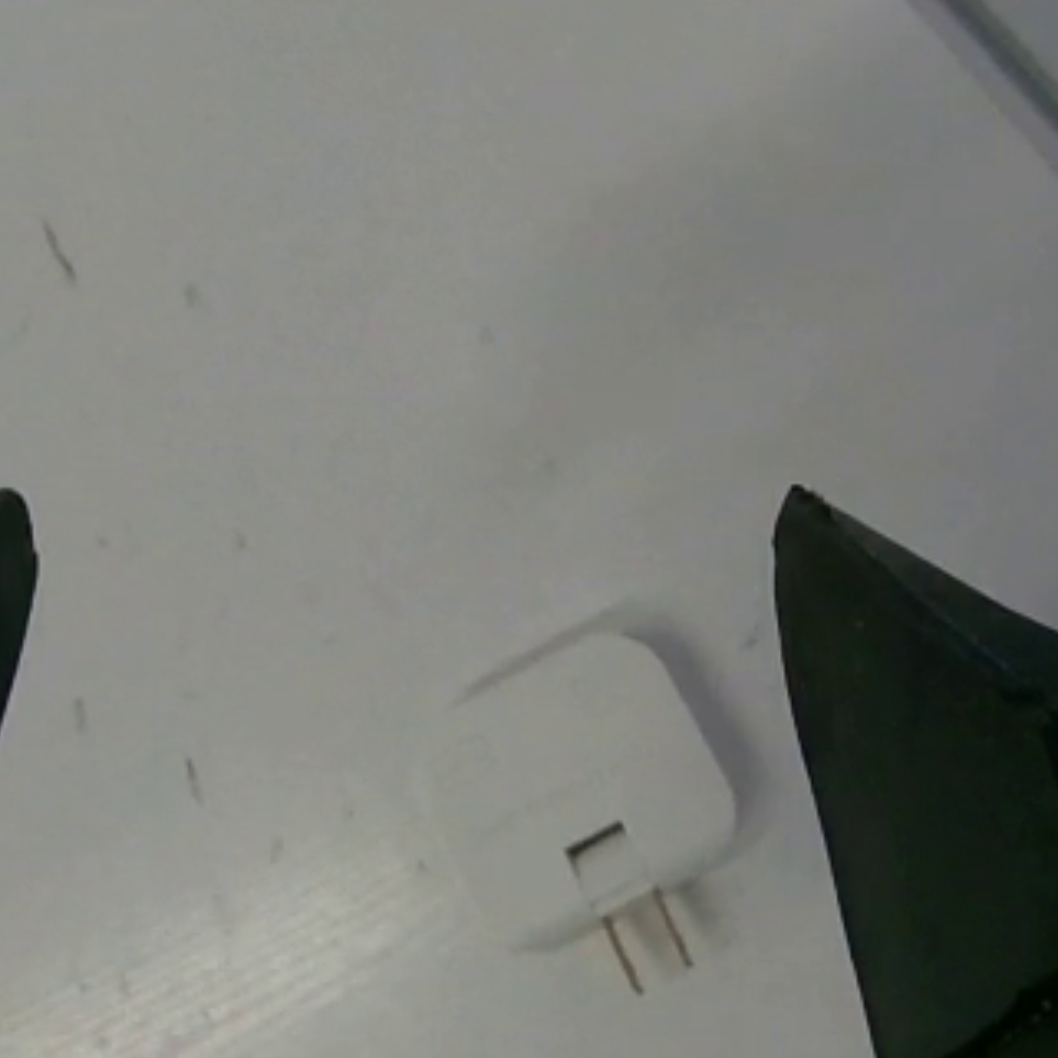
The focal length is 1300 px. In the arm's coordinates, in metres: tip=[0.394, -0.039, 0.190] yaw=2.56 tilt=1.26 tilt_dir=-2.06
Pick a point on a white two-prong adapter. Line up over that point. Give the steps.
White two-prong adapter: at (581, 802)
Where the gripper would land: (635, 710)
Offset right in the picture ≈ -0.014 m
Offset up in the picture ≈ -0.020 m
Picture right, in the arm's axes = (cos(yaw), sin(yaw)) = (cos(2.56), sin(2.56)) = (-0.836, 0.549)
Picture up, in the arm's axes = (-sin(yaw), cos(yaw)) = (-0.549, -0.836)
Move = offset right × picture right + offset up × picture up = -0.014 × (-0.836, 0.549) + (-0.020) × (-0.549, -0.836) = (0.023, 0.009) m
Target = tip + move = (0.394, -0.039) + (0.023, 0.009) = (0.417, -0.030) m
Length of the move = √(0.023² + 0.009²) = 0.025 m
Lined up to begin with (within 0.02 m)? 0.025 ≥ 0.02, so no
